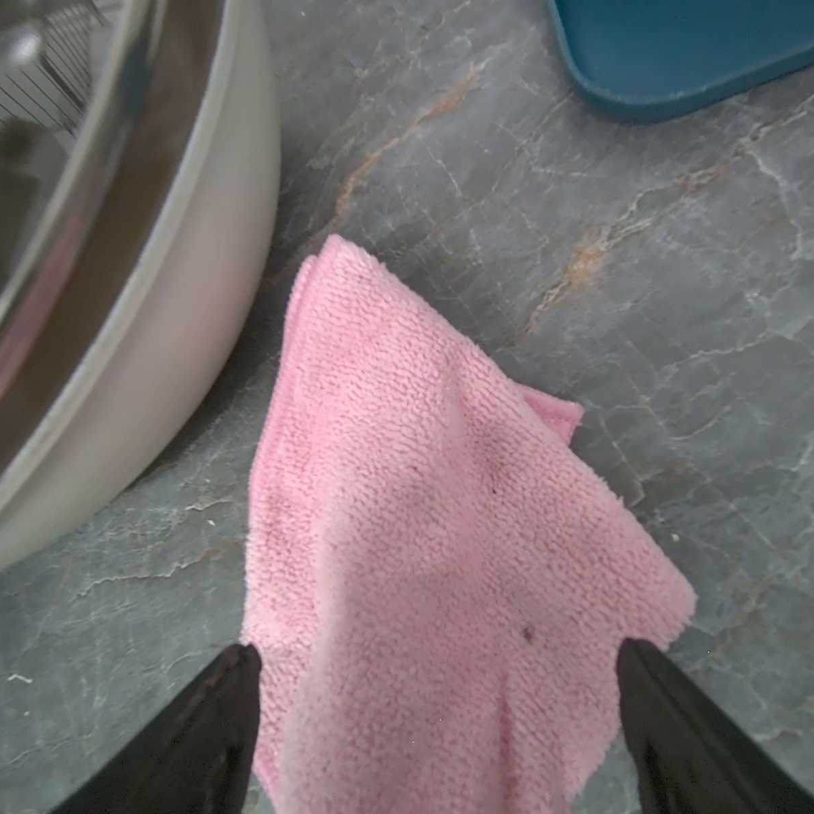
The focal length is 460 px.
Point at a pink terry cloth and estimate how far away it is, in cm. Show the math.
Location: (454, 569)
Edge pixels: (249, 525), (638, 525)
Size in the image = 638 - 249 = 389 px
Real size ≈ 11.7 cm
Depth = focal length * real size / size in the image = 460 * 11.7 / 389 = 13.8 cm
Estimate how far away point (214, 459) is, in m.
0.196
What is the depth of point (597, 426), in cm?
14.7
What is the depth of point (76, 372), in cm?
10.2
